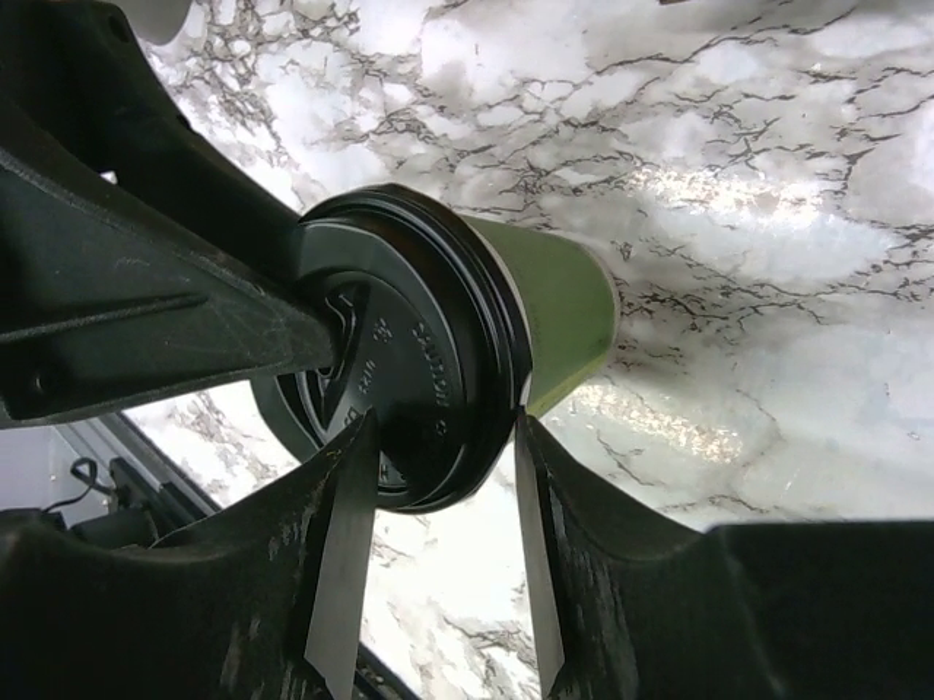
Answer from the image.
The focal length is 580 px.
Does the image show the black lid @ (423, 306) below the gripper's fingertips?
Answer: No
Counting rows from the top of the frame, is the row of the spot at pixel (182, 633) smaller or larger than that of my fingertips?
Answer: Larger
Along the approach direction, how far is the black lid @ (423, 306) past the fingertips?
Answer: 1.3 centimetres
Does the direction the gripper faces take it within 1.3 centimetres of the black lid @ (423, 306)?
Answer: No
